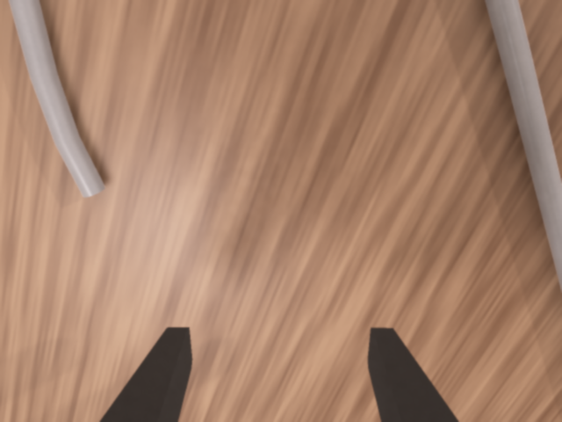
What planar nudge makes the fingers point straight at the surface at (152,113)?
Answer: 1.3 inches to the left and 2.0 inches up in the gripper's frame.
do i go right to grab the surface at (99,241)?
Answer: No.
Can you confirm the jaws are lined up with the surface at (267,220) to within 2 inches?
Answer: Yes.
